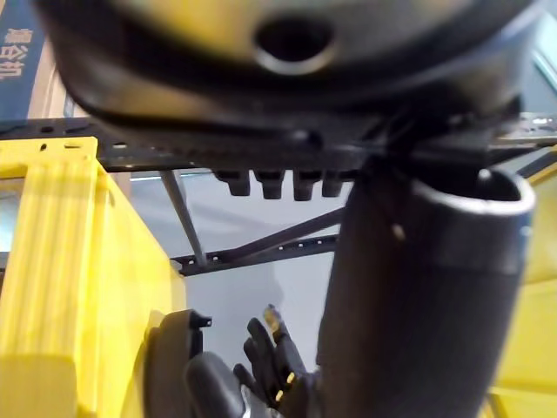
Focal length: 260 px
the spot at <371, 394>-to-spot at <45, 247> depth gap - 12.3 cm
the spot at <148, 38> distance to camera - 3.7 cm
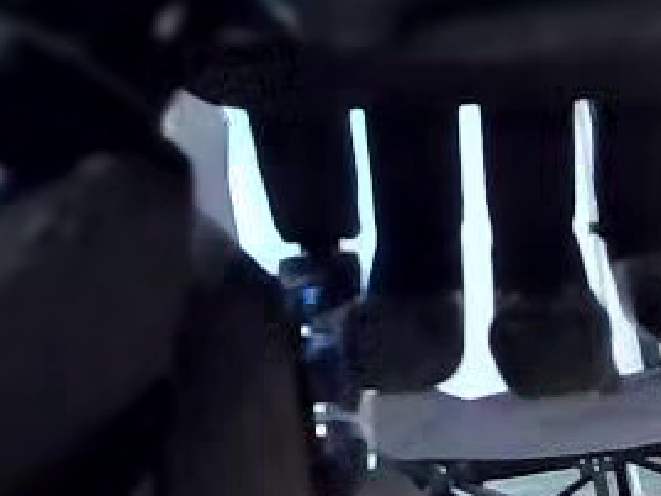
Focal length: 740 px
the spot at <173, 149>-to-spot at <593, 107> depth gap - 3.7 cm
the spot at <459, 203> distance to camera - 10.6 cm
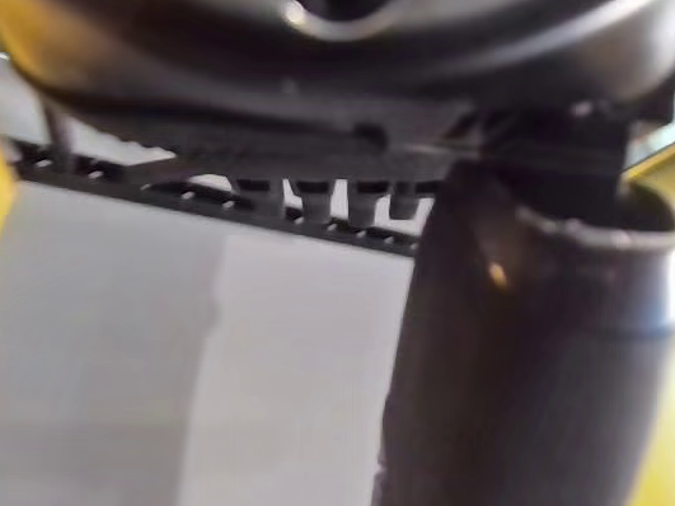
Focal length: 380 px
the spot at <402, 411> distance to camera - 6.8 cm
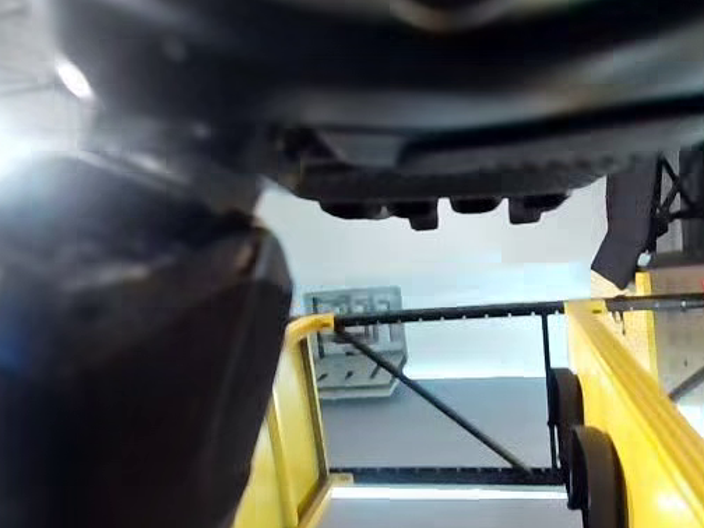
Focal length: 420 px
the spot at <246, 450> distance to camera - 7.2 cm
